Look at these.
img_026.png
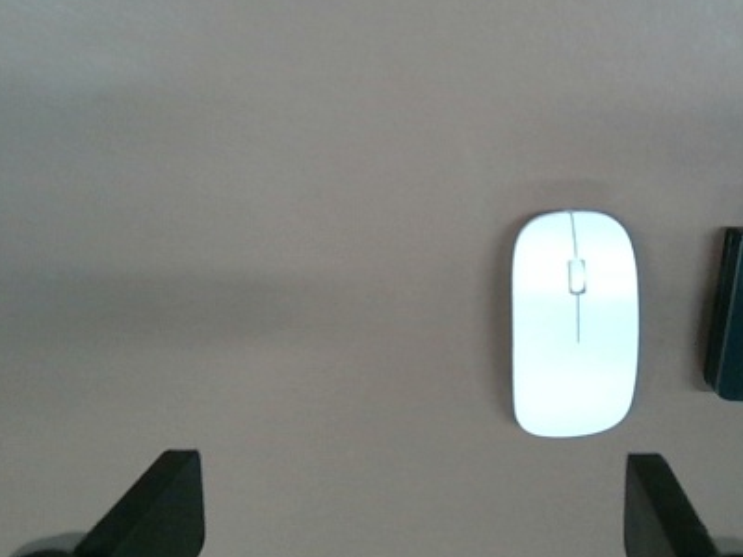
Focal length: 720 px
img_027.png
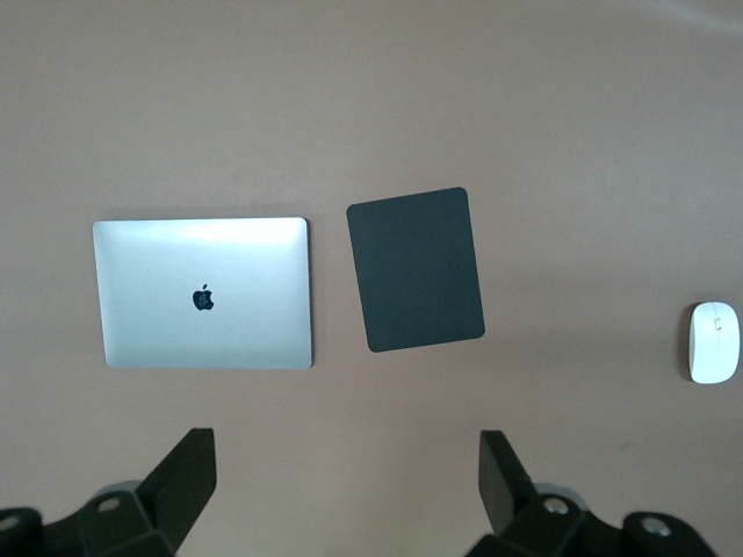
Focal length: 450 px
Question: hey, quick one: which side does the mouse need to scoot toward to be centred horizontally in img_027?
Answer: left

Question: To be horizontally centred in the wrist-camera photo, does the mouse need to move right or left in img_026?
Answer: left

